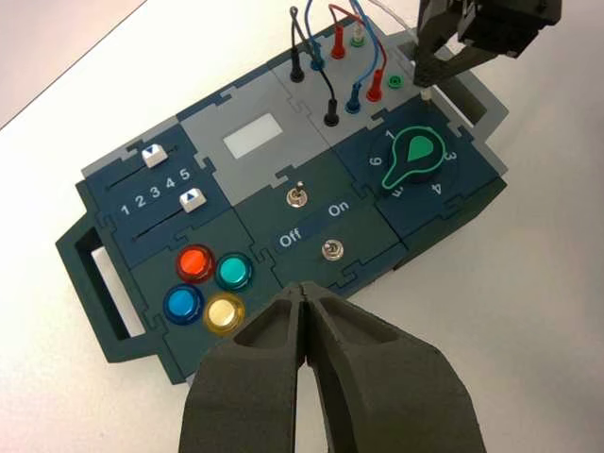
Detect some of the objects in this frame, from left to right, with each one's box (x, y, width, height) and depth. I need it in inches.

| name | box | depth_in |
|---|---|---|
| black plug cable | [290, 7, 49, 119] | 14.0 |
| black plug cable | [290, 21, 15, 62] | 14.7 |
| red plug cable | [330, 25, 15, 34] | 14.9 |
| blue plug cable | [345, 0, 33, 114] | 14.2 |
| red plug cable | [366, 69, 17, 33] | 14.3 |

